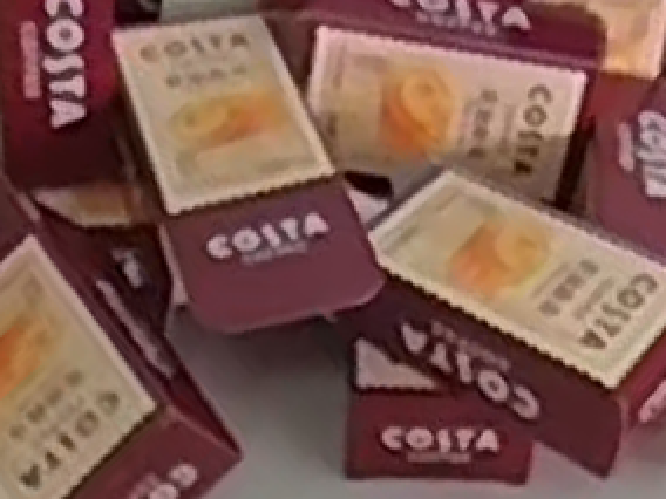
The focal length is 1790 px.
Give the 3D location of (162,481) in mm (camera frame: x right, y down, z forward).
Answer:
(-45, 62, 477)

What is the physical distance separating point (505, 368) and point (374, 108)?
0.12 meters

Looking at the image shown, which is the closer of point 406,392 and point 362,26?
point 406,392

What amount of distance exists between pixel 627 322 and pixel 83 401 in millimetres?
149

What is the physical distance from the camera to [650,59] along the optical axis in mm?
611

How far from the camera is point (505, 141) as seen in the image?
0.58 m

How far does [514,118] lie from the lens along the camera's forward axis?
57.6 centimetres

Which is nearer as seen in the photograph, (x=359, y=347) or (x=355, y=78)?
(x=359, y=347)

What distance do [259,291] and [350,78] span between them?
0.344 feet

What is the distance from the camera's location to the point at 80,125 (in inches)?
21.99

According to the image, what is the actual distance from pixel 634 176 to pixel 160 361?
0.547ft

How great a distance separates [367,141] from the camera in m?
0.59

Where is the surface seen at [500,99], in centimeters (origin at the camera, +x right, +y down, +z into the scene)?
(5.4, -4.8, 57.3)

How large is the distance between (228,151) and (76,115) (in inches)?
2.11

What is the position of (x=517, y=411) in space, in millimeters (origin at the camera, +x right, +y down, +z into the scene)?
(51, 45, 496)

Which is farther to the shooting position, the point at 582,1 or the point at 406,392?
the point at 582,1

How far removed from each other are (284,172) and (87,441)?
103mm

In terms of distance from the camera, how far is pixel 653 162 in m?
0.57

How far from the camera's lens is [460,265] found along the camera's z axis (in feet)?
1.65

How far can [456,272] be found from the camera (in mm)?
500

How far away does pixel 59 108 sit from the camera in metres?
0.56
